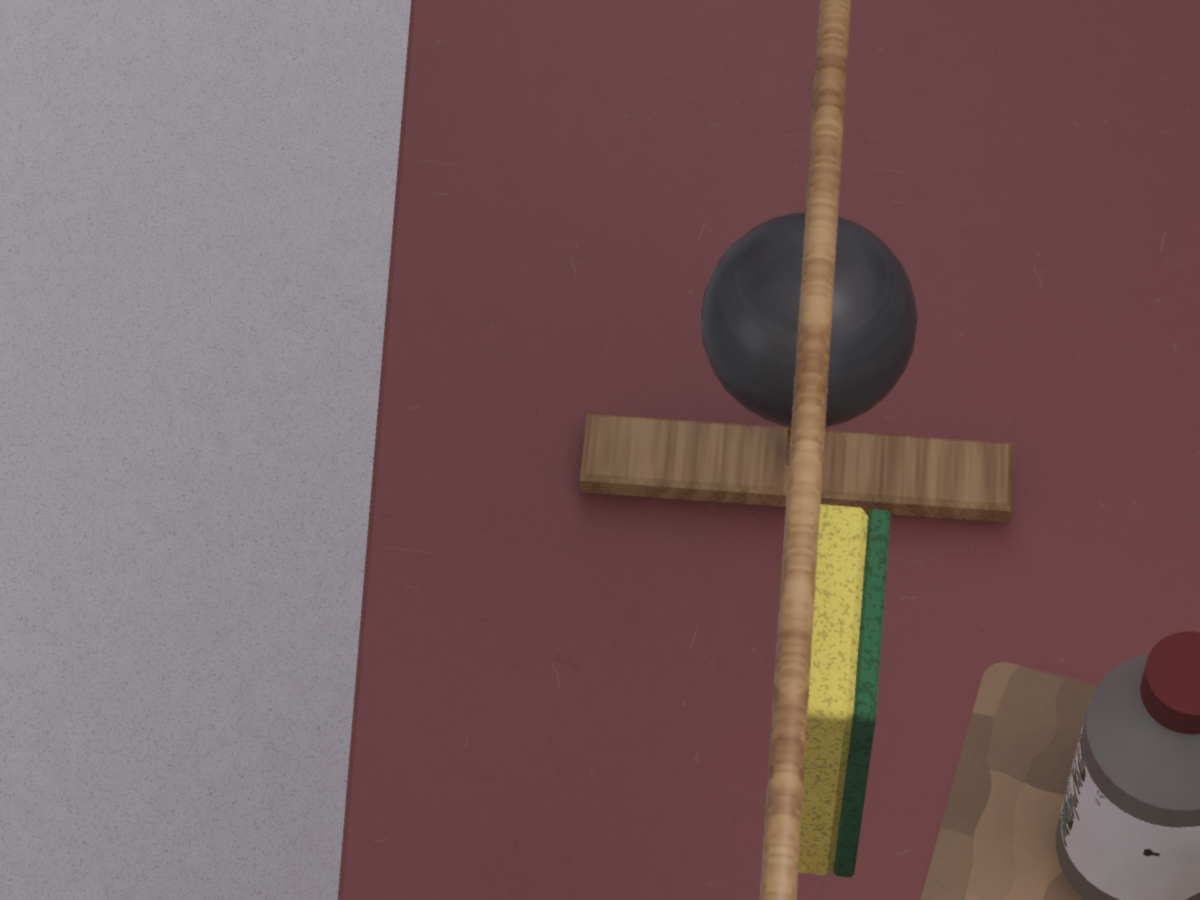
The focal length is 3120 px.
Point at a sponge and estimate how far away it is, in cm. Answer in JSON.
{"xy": [842, 684], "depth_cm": 82.1}
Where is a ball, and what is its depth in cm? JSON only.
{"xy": [769, 318], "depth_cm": 93.3}
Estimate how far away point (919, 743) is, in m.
1.110
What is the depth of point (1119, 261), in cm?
122.5
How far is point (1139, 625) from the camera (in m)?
1.135
